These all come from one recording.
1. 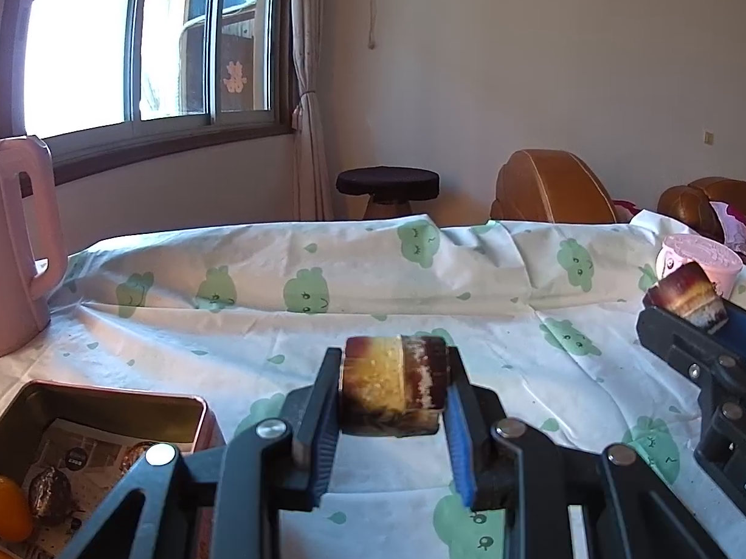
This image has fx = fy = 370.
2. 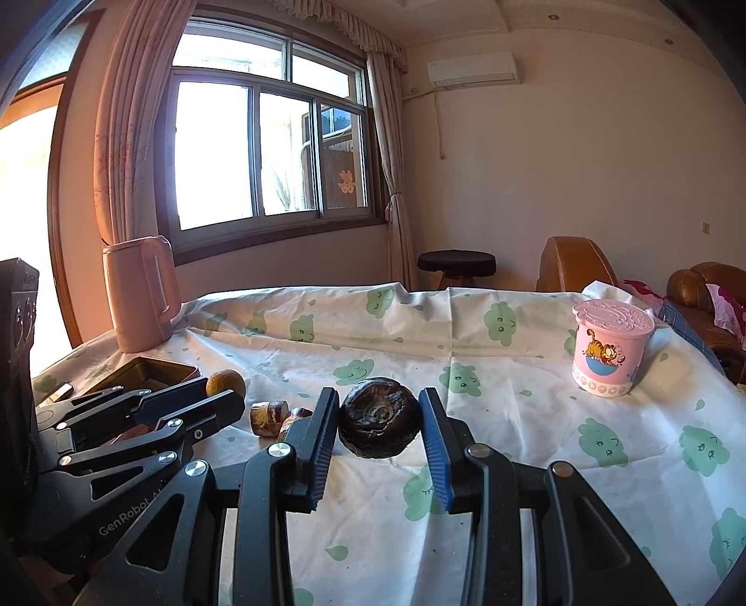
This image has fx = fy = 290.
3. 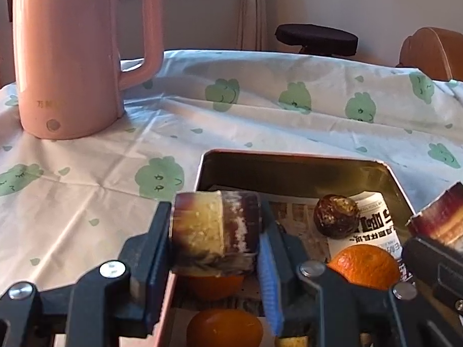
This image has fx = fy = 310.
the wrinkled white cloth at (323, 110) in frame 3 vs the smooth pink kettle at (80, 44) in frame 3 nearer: smooth pink kettle
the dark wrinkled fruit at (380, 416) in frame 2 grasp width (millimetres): 32
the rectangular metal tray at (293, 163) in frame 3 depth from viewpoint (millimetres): 234
